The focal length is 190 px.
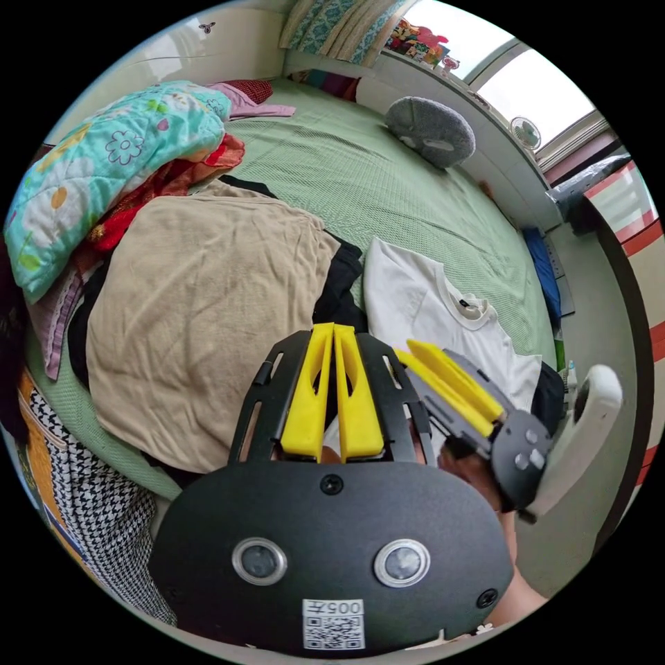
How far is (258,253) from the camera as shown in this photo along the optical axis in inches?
8.72

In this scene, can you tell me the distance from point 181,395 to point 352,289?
12.13 inches

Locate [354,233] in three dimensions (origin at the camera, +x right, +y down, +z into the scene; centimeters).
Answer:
(3.9, -22.2, 38.0)

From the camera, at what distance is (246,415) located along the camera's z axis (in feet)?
0.232

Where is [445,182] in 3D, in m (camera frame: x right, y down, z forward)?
(0.575, -0.812, 0.728)

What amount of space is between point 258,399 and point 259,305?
0.504 ft

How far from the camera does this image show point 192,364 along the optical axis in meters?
0.185

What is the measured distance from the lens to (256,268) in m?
0.216

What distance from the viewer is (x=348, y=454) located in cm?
6.2

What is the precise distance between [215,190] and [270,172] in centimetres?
18.5

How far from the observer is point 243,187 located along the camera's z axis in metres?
0.284

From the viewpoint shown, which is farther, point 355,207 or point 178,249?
point 355,207

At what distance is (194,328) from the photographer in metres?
0.189

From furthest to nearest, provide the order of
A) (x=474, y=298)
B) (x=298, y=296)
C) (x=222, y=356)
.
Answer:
1. (x=474, y=298)
2. (x=298, y=296)
3. (x=222, y=356)

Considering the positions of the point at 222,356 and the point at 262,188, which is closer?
the point at 222,356

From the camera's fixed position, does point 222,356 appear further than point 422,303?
No

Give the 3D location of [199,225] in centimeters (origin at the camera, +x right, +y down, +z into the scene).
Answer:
(-20.3, -16.7, 21.9)

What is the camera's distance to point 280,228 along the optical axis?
0.250 meters

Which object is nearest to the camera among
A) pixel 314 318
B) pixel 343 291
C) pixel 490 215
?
pixel 314 318

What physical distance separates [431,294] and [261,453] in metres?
0.464

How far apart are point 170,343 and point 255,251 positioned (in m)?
0.154

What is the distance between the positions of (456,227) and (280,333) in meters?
0.773

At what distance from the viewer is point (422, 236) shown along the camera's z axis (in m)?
0.471
